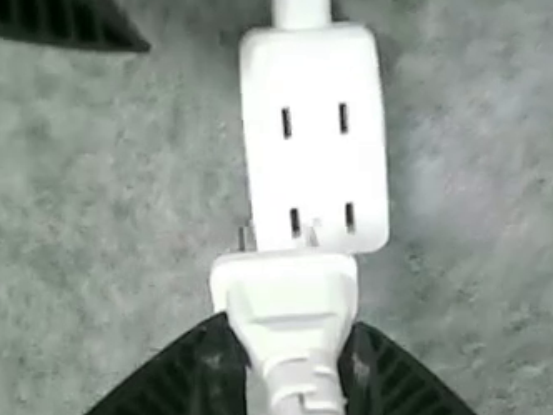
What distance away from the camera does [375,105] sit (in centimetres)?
15.6

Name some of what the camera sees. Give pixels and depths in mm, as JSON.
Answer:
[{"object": "white two-prong plug", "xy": [287, 302], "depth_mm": 134}, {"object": "white socket", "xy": [315, 145], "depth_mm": 157}]

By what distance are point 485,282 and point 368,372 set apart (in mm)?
85

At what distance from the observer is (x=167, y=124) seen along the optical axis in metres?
0.178

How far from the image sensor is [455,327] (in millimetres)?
200

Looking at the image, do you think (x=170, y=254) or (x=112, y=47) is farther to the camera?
(x=170, y=254)

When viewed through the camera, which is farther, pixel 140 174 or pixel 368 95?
pixel 140 174

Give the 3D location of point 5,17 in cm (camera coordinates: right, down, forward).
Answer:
(-4.2, -2.9, 12.1)

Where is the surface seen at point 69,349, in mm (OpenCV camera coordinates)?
(-54, 37, 199)

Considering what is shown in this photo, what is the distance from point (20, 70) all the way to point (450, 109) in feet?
0.322

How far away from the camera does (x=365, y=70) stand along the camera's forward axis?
0.505 ft

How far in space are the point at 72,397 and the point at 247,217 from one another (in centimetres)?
7.0

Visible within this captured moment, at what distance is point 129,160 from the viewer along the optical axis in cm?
18.1

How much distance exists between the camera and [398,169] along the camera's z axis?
0.183 metres

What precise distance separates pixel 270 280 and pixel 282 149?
0.108 feet

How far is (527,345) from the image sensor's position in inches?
7.98

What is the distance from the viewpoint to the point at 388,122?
0.587 ft

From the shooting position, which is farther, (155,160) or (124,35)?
(155,160)
